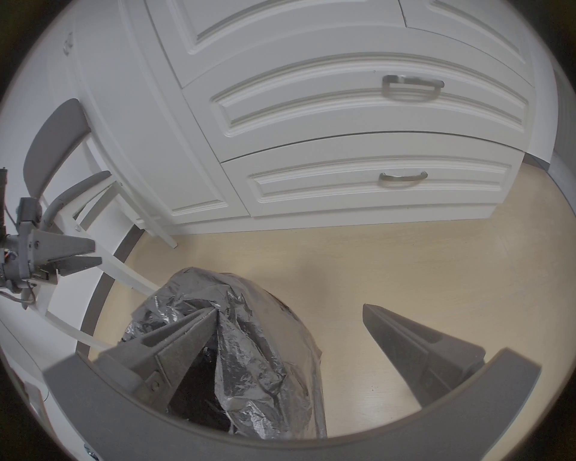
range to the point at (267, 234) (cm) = 51.2
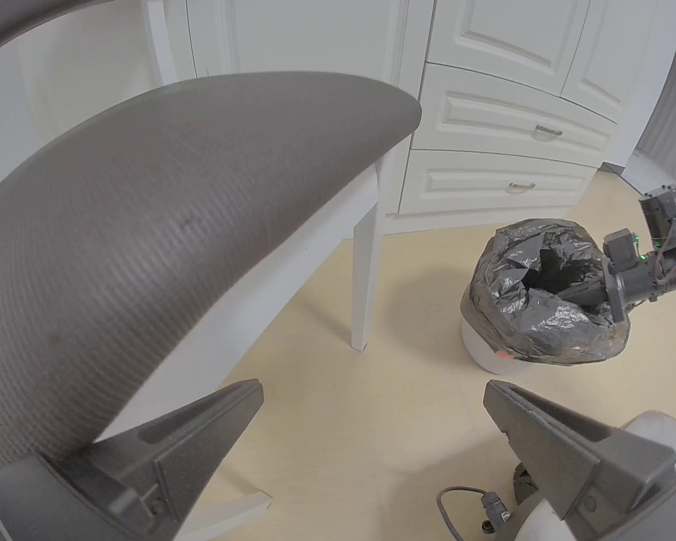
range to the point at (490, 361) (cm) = 40.1
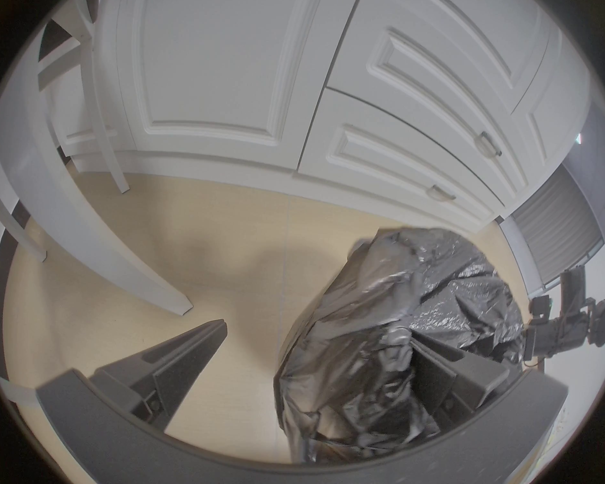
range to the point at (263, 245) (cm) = 33.8
